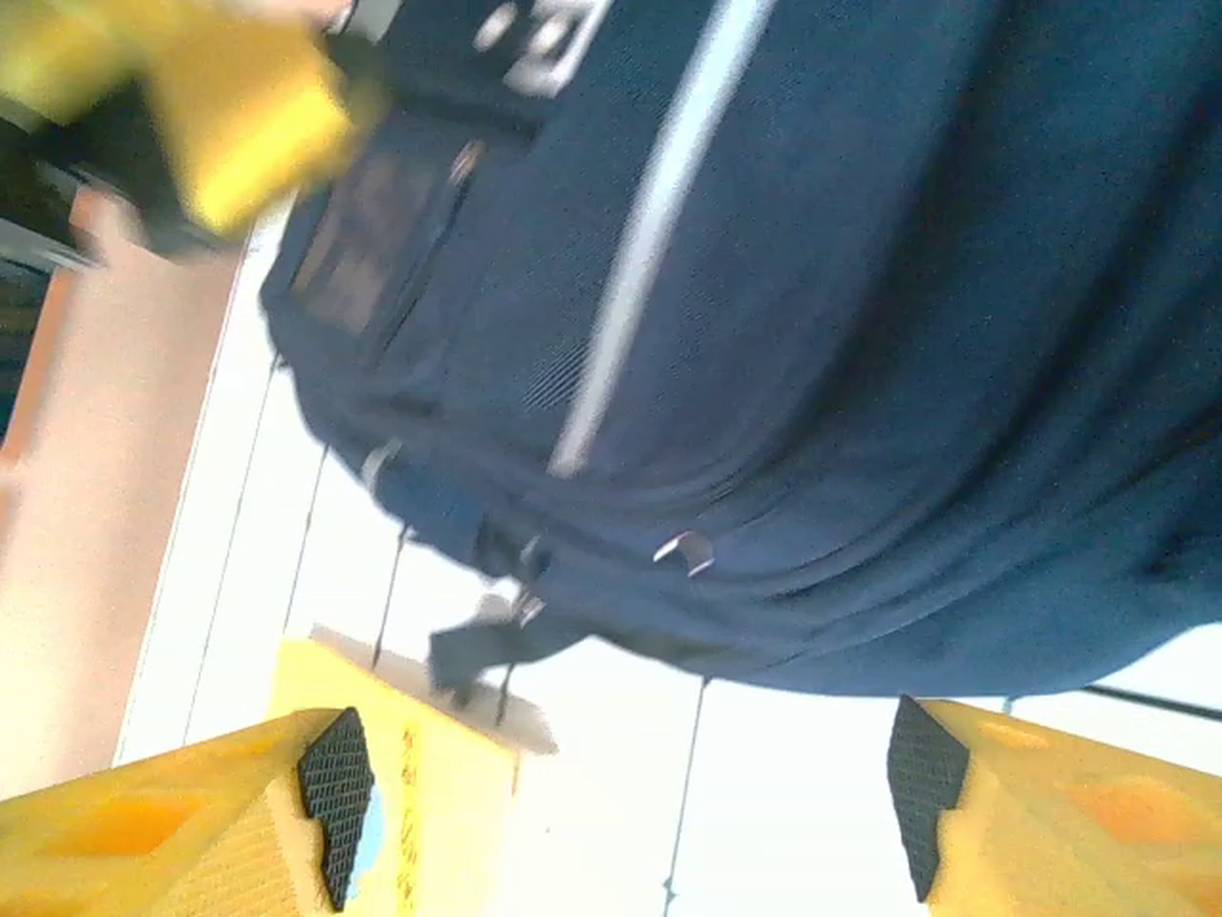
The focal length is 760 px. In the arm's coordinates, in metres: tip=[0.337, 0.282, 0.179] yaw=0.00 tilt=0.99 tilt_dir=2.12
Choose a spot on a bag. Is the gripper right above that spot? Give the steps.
Bag: pixel (812, 373)
Where the gripper would land: (987, 729)
Error right in the picture ≈ -0.002 m
Error up in the picture ≈ 0.080 m
Picture right, in the arm's axes = (cos(yaw), sin(yaw)) = (cos(0.00), sin(0.00)) = (1.000, 0.000)
Picture up, in the arm's axes = (-sin(yaw), cos(yaw)) = (0.000, 1.000)
Move = error right × picture right + error up × picture up = -0.002 × (1.000, 0.000) + 0.080 × (0.000, 1.000) = (-0.002, 0.080) m
Goal = tip + move = (0.337, 0.282) + (-0.002, 0.080) = (0.335, 0.362) m
Length of the move = √((-0.002)² + 0.080²) = 0.080 m
Lined up (within 0.02 m)? 0.080 ≥ 0.02, so no
